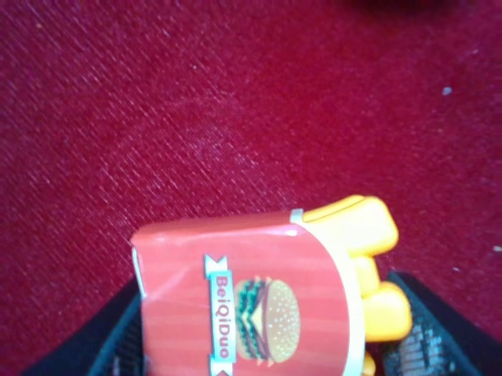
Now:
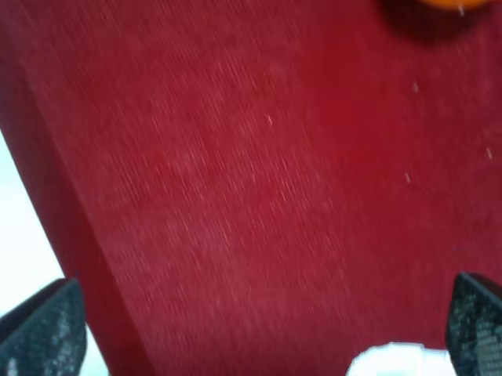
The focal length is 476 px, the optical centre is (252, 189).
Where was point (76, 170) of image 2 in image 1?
out of view
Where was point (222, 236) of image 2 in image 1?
out of view
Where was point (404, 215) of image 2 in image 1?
out of view
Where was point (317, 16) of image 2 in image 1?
[233, 41]
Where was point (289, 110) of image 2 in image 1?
[243, 202]
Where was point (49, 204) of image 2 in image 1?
out of view
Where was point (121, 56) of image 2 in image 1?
out of view
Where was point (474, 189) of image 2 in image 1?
out of view
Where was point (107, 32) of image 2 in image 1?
out of view
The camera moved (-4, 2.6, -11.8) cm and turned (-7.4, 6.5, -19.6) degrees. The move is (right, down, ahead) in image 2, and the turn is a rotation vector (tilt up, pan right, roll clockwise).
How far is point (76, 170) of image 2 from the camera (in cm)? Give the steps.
Match in image 1: out of view, so can't triangulate
Estimated depth ≈ 27.1 cm
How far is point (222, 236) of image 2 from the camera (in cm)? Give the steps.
Match in image 1: out of view, so can't triangulate
Estimated depth ≈ 28.3 cm
